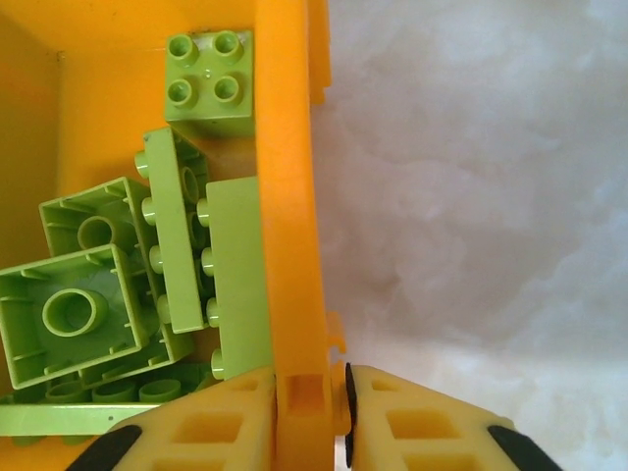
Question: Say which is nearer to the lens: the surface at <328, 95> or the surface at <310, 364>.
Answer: surface at <310, 364>

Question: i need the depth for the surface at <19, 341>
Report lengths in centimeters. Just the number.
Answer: 10.8

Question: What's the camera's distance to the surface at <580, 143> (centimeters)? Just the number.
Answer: 14.0

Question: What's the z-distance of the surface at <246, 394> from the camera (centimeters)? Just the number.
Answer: 7.4

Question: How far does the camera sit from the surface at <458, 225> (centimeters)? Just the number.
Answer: 14.2

